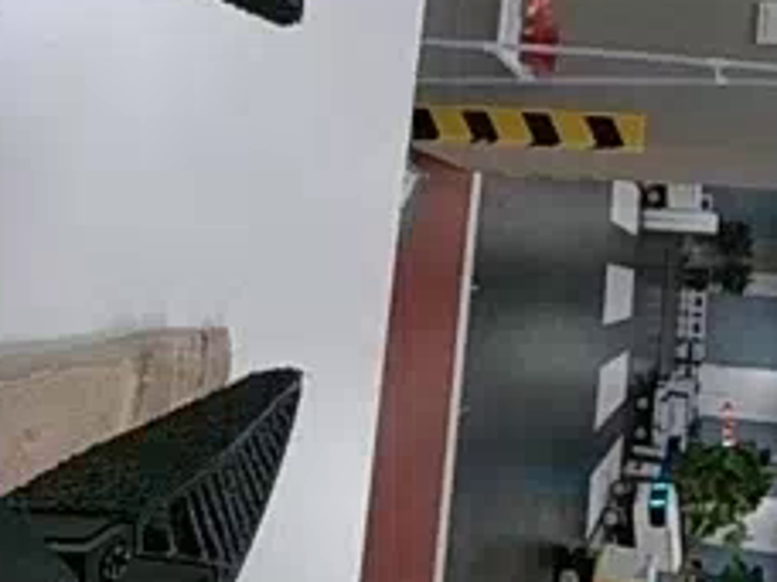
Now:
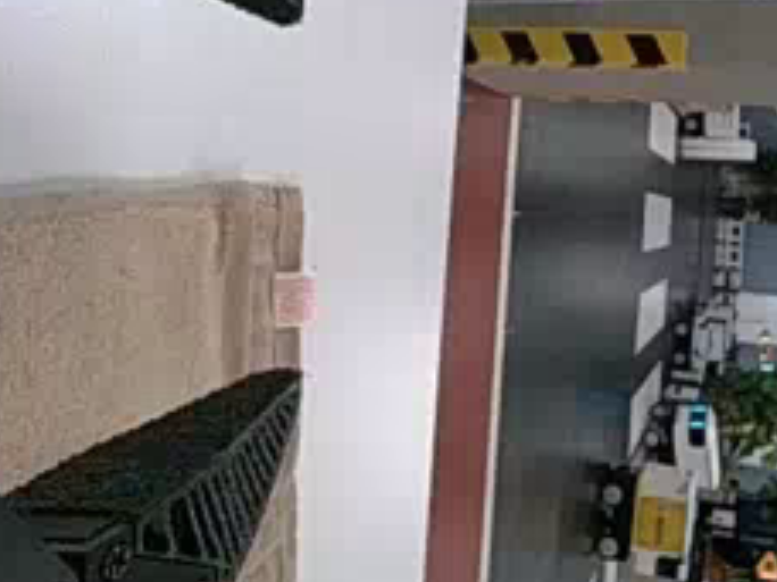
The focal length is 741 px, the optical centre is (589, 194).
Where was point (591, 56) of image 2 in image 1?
[550, 136]
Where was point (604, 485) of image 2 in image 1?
[561, 569]
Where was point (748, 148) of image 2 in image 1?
[710, 220]
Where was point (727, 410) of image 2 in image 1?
[689, 487]
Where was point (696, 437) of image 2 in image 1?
[657, 516]
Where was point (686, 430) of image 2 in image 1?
[646, 509]
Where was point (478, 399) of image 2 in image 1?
[429, 482]
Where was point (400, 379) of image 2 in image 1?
[325, 501]
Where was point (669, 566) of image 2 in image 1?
out of view
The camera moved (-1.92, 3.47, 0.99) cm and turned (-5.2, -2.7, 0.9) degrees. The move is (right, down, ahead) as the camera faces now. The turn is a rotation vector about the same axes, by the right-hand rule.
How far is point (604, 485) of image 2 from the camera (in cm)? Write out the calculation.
Same point in image 1: (561, 569)
Lens distortion: small
Corrected for the turn = (561, 569) rotated by (5.2, 2.7, -0.9) degrees = (602, 488)
Disparity in y = 488 - 485 = 3 px, too small to triangulate
Depth ≈ 542.3 cm
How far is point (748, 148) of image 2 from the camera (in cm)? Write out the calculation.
Same point in image 1: (710, 220)
Lens distortion: small
Corrected for the turn = (710, 220) rotated by (5.2, 2.7, -0.9) degrees = (746, 150)
Disparity in x = 746 - 748 = -2 px, too small to triangulate
Depth ≈ 902.1 cm
